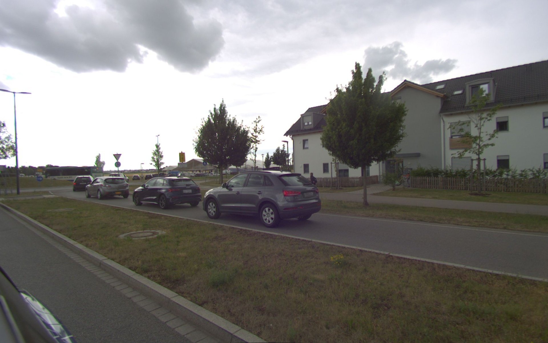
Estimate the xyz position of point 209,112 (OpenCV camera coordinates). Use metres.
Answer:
(-4.78, -4.41, 22.44)

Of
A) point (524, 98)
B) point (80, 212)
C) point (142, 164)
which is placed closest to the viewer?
point (80, 212)

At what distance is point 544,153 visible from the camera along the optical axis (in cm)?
2023

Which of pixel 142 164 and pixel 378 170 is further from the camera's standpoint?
pixel 142 164

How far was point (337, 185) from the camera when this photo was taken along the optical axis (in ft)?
88.5

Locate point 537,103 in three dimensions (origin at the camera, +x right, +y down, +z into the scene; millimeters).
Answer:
(19133, -4687, 20384)

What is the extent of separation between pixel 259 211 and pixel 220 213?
188 centimetres

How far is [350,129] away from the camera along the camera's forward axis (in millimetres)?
13595

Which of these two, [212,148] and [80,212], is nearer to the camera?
[80,212]

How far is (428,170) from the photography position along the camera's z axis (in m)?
21.8

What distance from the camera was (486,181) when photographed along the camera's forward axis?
63.5 feet

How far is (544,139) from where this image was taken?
20.2m

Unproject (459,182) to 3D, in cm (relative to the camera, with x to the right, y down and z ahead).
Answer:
(1360, 84, 2036)

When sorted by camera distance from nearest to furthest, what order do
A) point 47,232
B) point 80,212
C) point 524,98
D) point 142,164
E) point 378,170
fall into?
point 47,232, point 80,212, point 524,98, point 378,170, point 142,164

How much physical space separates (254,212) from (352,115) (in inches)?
298

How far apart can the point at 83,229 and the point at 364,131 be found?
36.1 ft

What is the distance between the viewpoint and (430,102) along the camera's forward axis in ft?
82.1

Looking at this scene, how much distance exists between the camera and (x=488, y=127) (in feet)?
73.2

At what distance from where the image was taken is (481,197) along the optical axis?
16.1 metres

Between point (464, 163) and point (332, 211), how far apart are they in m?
18.9

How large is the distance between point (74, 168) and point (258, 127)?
41.3 metres

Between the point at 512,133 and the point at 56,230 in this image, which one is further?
the point at 512,133

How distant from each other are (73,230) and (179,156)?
1219 centimetres
